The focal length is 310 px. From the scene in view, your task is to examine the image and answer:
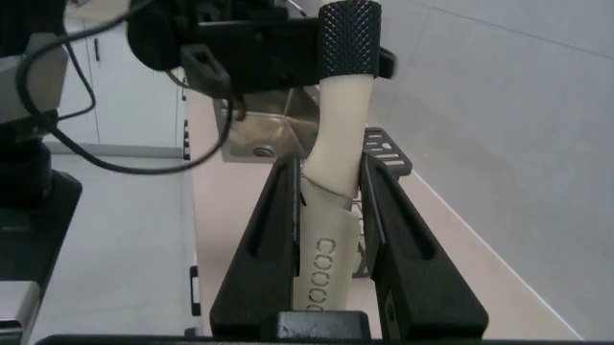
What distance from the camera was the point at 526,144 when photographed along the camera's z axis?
0.579m

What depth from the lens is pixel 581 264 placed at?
0.498 metres

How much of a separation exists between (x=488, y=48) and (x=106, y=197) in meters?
1.686

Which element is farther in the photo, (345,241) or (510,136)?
(510,136)

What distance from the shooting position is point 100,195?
5.052 ft

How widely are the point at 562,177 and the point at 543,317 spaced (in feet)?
0.814

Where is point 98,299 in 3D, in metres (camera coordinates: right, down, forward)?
(-0.755, 0.453, 1.114)

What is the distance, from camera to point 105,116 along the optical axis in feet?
5.391

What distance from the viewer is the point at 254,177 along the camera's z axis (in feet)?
2.204

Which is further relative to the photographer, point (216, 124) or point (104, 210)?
point (104, 210)

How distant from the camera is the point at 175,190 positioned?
1679mm

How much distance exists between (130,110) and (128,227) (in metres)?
0.648

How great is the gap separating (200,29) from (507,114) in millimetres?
609

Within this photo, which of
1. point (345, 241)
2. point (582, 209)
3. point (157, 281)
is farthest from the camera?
point (157, 281)

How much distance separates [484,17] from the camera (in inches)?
26.01

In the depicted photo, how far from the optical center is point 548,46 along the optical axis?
547 millimetres

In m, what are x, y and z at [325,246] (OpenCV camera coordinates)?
(0.007, 0.030, 0.129)

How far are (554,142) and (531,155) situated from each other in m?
0.043

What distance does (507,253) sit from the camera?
60.6 centimetres

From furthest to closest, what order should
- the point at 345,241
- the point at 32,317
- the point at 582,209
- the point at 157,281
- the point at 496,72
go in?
1. the point at 157,281
2. the point at 496,72
3. the point at 582,209
4. the point at 32,317
5. the point at 345,241

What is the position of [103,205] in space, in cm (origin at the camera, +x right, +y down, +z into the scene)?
(-98.7, 15.2, 149.4)

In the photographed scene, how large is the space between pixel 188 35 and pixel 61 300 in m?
1.277

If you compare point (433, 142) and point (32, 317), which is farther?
point (433, 142)
